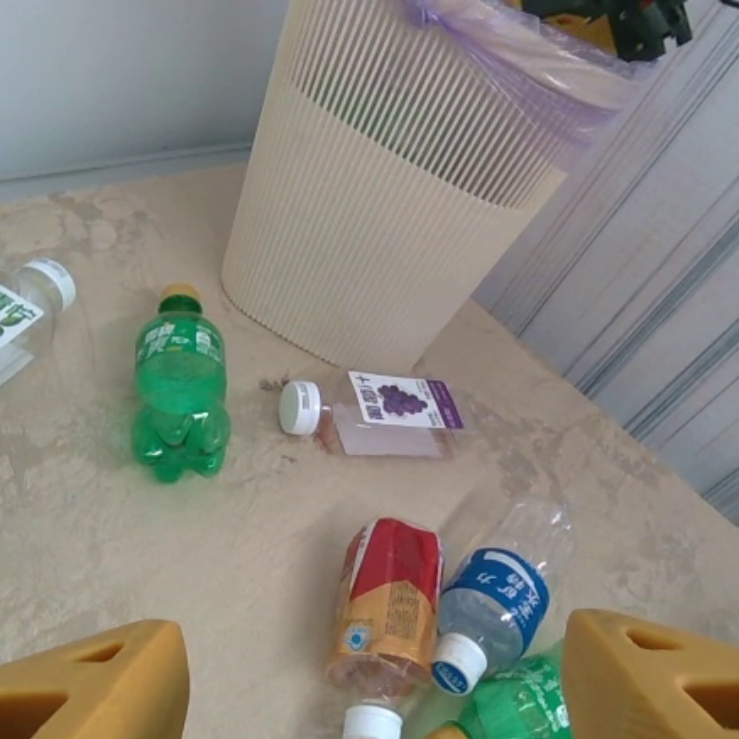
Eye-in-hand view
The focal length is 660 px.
Prompt: which object is closer to the fingertips, the red-labelled bottle near column 391, row 609 or the green bottle near column 180, row 381? just the name please.
Response: red-labelled bottle

Prompt: which direction does the green bottle near column 180, row 381 need to be dragged to reach the bin near column 406, row 169, right or left?
Response: right

Prompt: Which way in the image, up or down, should the robot move the green bottle near column 180, row 381 to put it at the bin near column 406, row 169?
Response: up

Prompt: In the direction the gripper is pointing, would moving 200 mm leave the fingertips short of the bin near column 406, row 169?
Response: yes

